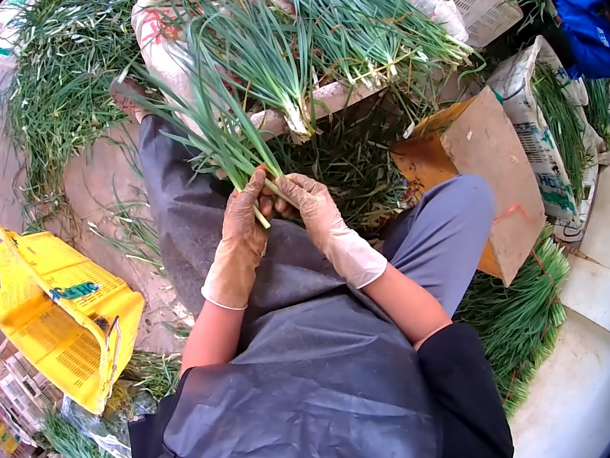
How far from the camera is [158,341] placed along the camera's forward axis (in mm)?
847

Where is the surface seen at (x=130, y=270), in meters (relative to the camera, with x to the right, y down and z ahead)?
(-0.645, 0.160, 0.795)

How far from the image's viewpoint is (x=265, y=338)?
32.7 centimetres

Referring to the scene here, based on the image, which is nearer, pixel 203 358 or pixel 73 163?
pixel 203 358

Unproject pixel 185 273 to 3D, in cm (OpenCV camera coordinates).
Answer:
(-20.9, 8.0, 41.9)

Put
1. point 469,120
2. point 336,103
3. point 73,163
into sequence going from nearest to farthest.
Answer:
point 336,103 < point 469,120 < point 73,163

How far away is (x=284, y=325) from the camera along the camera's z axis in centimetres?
32.2

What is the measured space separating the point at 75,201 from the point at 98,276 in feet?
1.09

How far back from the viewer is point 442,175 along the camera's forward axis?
24.24 inches

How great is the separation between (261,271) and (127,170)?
2.297ft

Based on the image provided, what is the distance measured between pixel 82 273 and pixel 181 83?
733 mm

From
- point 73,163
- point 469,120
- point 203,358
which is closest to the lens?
point 203,358

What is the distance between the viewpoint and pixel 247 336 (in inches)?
15.67

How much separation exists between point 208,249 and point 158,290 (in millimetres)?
586

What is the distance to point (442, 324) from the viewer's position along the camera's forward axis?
349 millimetres

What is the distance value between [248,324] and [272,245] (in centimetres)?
14.6

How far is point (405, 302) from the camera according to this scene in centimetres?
34.4

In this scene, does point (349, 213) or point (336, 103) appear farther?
point (349, 213)

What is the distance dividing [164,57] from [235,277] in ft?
1.44

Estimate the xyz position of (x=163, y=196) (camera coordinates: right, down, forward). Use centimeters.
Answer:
(-24.8, -5.8, 40.4)

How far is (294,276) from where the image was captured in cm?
38.2

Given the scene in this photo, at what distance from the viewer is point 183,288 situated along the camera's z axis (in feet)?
1.39

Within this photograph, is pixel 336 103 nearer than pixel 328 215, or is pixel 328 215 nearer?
pixel 328 215
